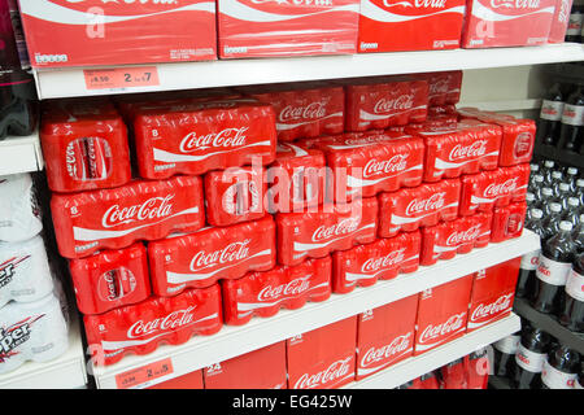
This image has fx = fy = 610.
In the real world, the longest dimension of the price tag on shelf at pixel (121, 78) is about 12cm.
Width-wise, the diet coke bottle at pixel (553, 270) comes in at 9cm.
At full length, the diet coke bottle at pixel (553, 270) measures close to 26cm.
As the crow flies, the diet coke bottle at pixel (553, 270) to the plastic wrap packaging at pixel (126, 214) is 120cm.
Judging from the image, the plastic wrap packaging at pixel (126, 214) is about 28cm long.
